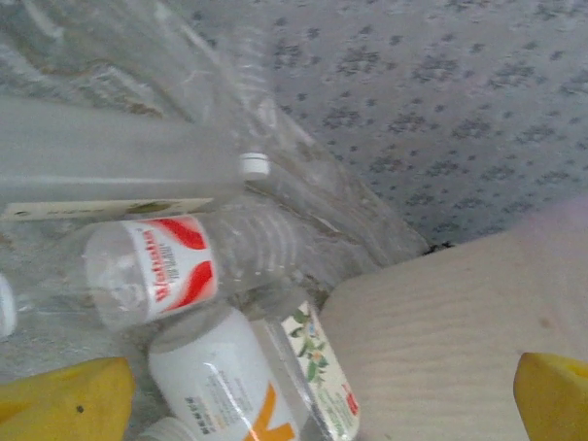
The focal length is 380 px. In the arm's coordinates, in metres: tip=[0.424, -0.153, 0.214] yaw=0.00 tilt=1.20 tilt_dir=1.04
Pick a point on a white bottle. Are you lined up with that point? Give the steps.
White bottle: pixel (210, 369)
Spot straight below the gripper: (27, 404)
Error right in the picture ≈ 0.068 m
Error up in the picture ≈ 0.020 m
Picture right, in the arm's axes = (cos(yaw), sin(yaw)) = (cos(0.00), sin(0.00)) = (1.000, 0.000)
Picture up, in the arm's axes = (-sin(yaw), cos(yaw)) = (0.000, 1.000)
Move = error right × picture right + error up × picture up = 0.068 × (1.000, 0.000) + 0.020 × (0.000, 1.000) = (0.068, 0.020) m
New position = tip + move = (0.424, -0.153) + (0.068, 0.020) = (0.492, -0.133) m
Distance to move = √(0.068² + 0.020²) = 0.071 m
Lined up (within 0.02 m)? 0.071 ≥ 0.02, so no
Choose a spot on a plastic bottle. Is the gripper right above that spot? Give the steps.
Plastic bottle: pixel (143, 271)
Spot straight below the gripper: (27, 404)
Error right in the picture ≈ 0.014 m
Error up in the picture ≈ 0.064 m
Picture right, in the arm's axes = (cos(yaw), sin(yaw)) = (cos(0.00), sin(0.00)) = (1.000, 0.000)
Picture up, in the arm's axes = (-sin(yaw), cos(yaw)) = (0.000, 1.000)
Move = error right × picture right + error up × picture up = 0.014 × (1.000, 0.000) + 0.064 × (0.000, 1.000) = (0.014, 0.064) m
New position = tip + move = (0.424, -0.153) + (0.014, 0.064) = (0.438, -0.089) m
Distance to move = √(0.014² + 0.064²) = 0.066 m
Lined up (within 0.02 m)? 0.066 ≥ 0.02, so no
